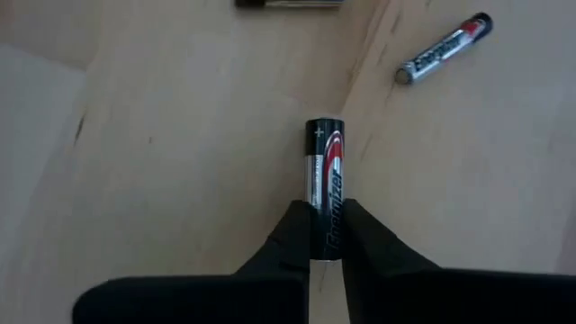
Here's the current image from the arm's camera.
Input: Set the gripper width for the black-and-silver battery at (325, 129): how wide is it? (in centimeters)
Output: 1.2cm.
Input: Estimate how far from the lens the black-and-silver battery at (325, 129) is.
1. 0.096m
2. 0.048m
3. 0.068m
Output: 1. 0.096m
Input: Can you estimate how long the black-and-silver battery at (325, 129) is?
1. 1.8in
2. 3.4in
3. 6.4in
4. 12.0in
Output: 1. 1.8in
